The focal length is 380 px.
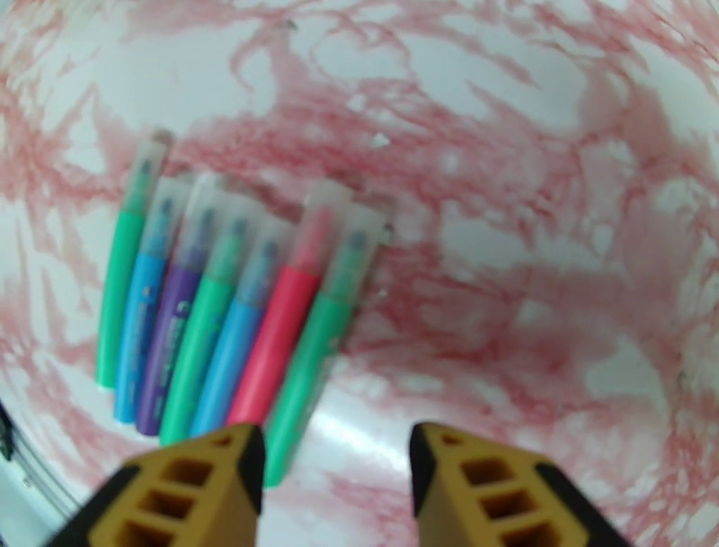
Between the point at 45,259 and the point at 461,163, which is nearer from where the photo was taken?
the point at 461,163

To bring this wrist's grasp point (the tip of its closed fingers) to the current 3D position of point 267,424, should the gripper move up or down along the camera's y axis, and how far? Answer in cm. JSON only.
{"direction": "down", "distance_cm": 2.0}

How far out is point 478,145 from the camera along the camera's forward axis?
5.41 inches

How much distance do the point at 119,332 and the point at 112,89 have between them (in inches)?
5.43

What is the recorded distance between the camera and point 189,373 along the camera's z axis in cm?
14.8

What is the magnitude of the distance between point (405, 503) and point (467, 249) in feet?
0.390

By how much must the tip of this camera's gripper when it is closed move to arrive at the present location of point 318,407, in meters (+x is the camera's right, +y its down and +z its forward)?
(-0.011, 0.014, 0.061)

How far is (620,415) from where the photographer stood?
4.90 inches

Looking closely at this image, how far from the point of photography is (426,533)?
0.069 metres

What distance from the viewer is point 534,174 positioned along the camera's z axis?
133 millimetres

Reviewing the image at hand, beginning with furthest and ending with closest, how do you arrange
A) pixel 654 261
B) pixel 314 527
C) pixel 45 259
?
pixel 45 259
pixel 314 527
pixel 654 261

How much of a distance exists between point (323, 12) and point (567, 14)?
0.123 meters

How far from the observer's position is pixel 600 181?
0.127 metres

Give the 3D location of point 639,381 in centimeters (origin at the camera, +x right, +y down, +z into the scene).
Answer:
(14.2, 5.8, 12.3)

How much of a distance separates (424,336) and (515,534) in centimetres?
9.8

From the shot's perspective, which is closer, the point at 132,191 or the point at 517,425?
the point at 517,425

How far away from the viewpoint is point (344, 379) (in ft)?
0.488

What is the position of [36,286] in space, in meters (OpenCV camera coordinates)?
(-0.203, 0.018, 0.187)

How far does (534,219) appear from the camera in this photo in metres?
0.134

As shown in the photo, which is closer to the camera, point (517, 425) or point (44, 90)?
point (517, 425)

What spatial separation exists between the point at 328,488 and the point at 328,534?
3.3 centimetres

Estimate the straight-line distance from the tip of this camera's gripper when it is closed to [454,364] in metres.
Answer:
0.067

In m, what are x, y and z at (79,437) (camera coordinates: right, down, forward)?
(-0.176, 0.121, 0.183)

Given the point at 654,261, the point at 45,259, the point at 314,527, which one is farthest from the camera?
the point at 45,259

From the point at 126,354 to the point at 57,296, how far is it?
81mm

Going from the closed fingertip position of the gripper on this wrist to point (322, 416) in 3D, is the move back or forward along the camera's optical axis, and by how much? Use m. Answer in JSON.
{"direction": "forward", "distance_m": 0.061}

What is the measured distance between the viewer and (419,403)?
0.143m
